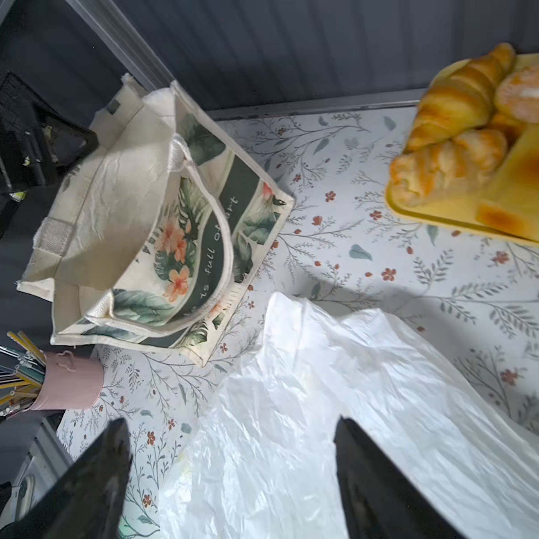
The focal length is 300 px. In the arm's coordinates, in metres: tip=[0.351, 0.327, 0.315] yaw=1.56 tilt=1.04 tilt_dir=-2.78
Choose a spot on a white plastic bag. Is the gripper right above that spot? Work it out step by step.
White plastic bag: pixel (378, 421)
Spot straight below the gripper: (380, 426)
Gap right in the image ≈ 0.010 m
Gap up in the image ≈ 0.005 m
Image right, in the arm's axes = (cos(yaw), sin(yaw)) = (cos(1.56), sin(1.56)) = (0.011, 1.000)
Image up, in the arm's axes = (-sin(yaw), cos(yaw)) = (-1.000, 0.011)
Move = gap right × image right + gap up × image up = 0.010 × (0.011, 1.000) + 0.005 × (-1.000, 0.011) = (-0.005, 0.010) m
Target = tip + move = (0.351, 0.327) + (-0.005, 0.010) = (0.346, 0.337) m
Length of the move = √((-0.005)² + 0.010²) = 0.011 m
Lined up (within 0.02 m)? 0.011 < 0.02, so yes
